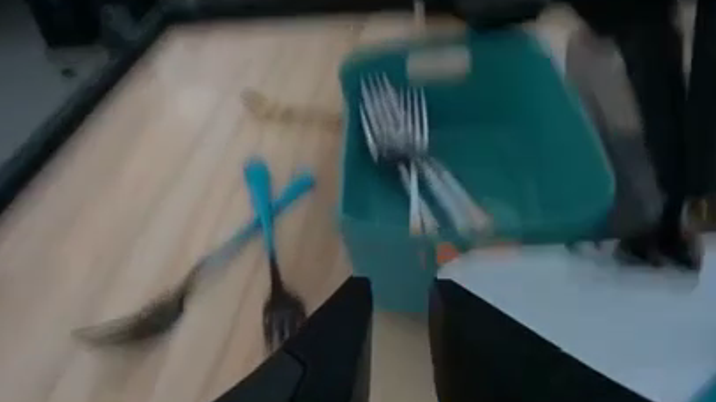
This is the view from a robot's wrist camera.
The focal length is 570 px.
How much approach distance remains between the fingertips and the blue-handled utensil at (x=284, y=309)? roughly 20.6 centimetres
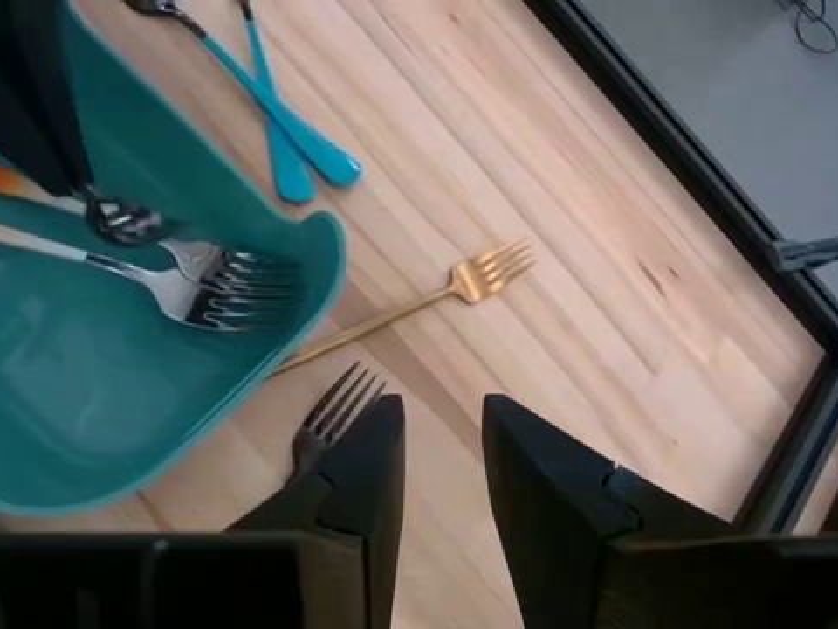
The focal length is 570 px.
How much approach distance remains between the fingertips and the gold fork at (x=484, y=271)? roughly 22.0 centimetres
